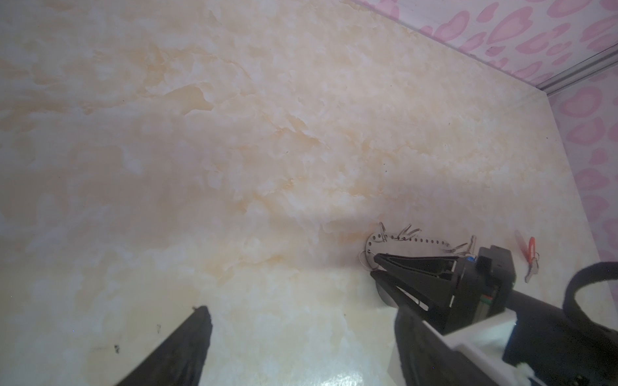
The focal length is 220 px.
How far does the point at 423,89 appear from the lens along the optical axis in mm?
385

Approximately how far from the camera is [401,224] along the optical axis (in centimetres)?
29.4

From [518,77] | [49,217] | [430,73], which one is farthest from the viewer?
[518,77]

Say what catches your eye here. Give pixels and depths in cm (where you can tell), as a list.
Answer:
- red-orange key (530, 253): 39.0 cm
- keyring (366, 260)

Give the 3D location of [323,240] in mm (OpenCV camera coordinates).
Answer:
(15, 48, 242)

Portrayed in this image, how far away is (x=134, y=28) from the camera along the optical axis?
208mm

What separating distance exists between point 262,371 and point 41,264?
0.594 ft

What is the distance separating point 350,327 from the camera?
0.232 metres

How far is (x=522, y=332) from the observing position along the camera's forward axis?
16.1cm

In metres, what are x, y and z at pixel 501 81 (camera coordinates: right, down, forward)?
(0.436, -0.238, 0.520)

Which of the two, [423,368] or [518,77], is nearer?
[423,368]

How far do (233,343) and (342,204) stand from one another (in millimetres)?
167

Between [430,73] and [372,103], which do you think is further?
[430,73]

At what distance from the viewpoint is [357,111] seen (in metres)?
0.307

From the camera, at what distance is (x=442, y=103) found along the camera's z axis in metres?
0.399

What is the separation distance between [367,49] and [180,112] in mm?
290

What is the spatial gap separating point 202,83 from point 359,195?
8.25 inches

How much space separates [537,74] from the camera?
1.988 feet
